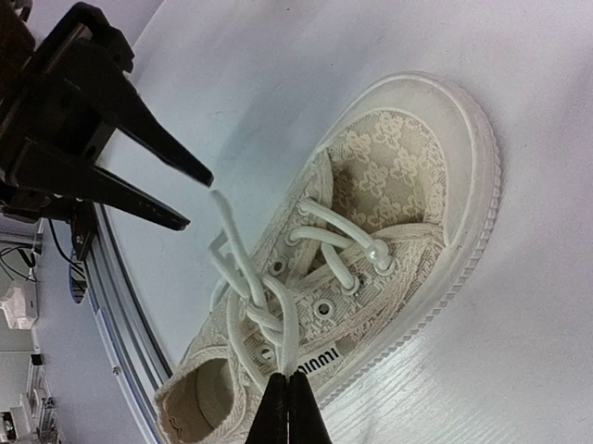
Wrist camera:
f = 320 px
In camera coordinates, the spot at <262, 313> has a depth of 12.4 cm.
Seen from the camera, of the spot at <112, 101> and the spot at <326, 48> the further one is the spot at <326, 48>.
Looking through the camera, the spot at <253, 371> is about 13.1 cm away.
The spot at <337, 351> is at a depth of 12.6 cm.
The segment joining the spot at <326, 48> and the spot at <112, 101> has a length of 17.0 cm.
